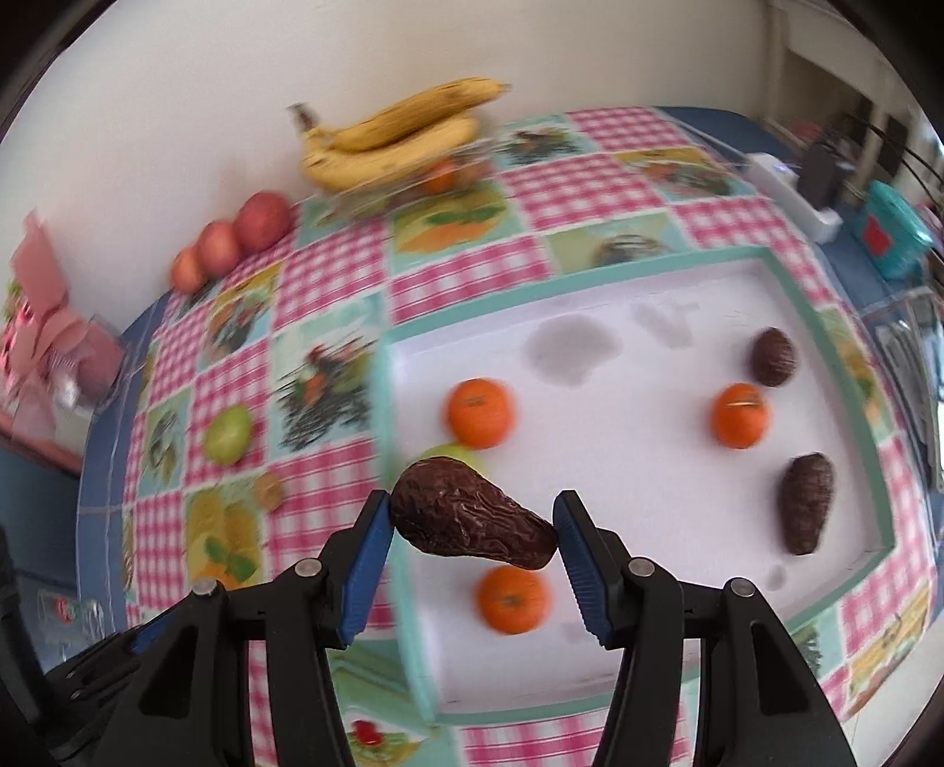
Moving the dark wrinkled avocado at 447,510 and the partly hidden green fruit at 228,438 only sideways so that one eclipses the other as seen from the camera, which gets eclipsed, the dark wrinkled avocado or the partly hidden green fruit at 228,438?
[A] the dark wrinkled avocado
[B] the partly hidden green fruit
B
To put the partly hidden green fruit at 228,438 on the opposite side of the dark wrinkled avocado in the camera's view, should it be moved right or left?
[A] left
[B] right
B
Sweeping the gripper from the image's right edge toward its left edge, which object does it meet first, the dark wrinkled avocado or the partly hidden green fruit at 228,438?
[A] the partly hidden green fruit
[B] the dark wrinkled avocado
B
